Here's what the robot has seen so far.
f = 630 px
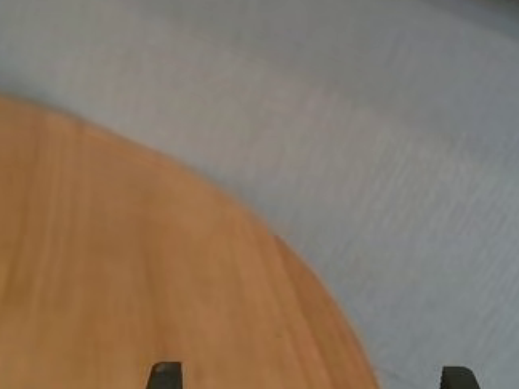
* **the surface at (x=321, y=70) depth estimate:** 521 mm
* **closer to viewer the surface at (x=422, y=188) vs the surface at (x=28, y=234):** The surface at (x=28, y=234)
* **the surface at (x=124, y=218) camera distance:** 474 mm
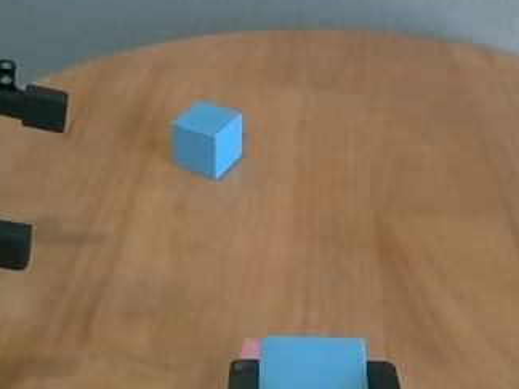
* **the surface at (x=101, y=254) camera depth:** 321 mm
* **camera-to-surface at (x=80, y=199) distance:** 354 mm
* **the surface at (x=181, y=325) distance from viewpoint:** 287 mm
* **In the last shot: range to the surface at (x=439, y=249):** 334 mm
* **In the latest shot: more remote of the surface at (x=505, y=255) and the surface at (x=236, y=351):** The surface at (x=505, y=255)
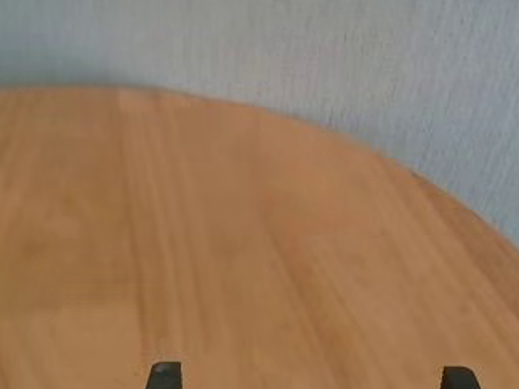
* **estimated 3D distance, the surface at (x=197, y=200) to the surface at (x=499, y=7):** 234 mm
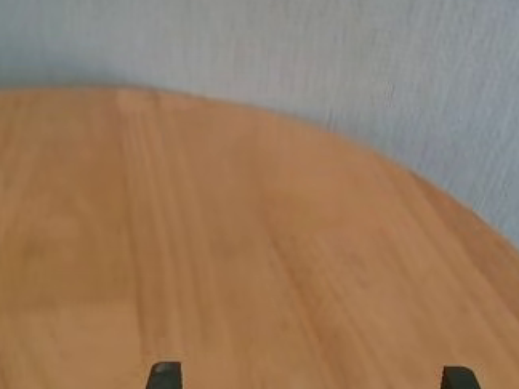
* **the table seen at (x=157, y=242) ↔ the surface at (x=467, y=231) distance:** 189 mm
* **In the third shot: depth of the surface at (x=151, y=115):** 482 mm
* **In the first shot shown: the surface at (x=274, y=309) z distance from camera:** 433 mm
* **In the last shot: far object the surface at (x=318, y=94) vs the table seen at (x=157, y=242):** The surface at (x=318, y=94)
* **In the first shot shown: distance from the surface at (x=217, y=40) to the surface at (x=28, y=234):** 228 mm
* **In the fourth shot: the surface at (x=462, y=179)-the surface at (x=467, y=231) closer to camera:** The surface at (x=467, y=231)
